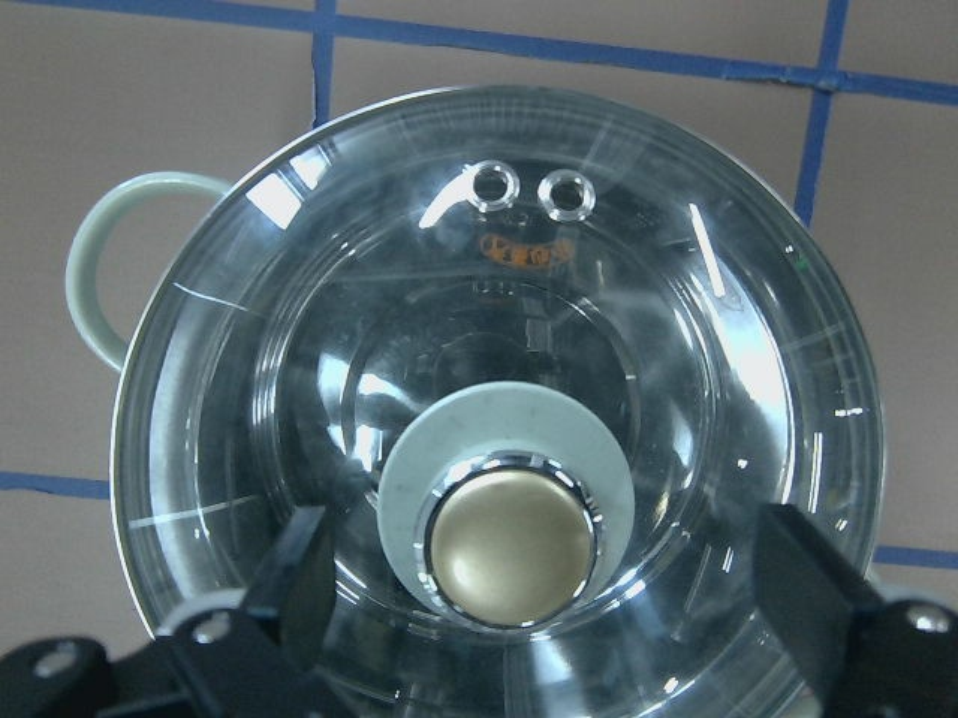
Depth reading at the gold knob (meters)? Leave out the unit. Answer: 0.147
Determine whether the gold knob is wider than 0.02 meters. Write 1 for yes and 0 for no. Answer: 1
